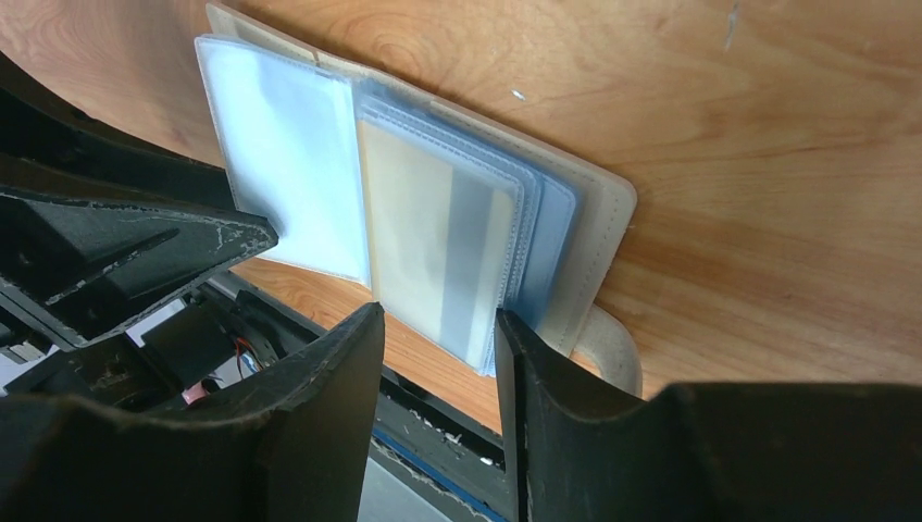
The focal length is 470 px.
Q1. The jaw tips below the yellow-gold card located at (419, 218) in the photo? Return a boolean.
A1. True.

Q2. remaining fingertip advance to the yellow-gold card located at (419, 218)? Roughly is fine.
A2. 2 centimeters or so.

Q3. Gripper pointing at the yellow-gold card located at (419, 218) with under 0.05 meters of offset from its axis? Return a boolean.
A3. true

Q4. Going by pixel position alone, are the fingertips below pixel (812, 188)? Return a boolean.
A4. True.

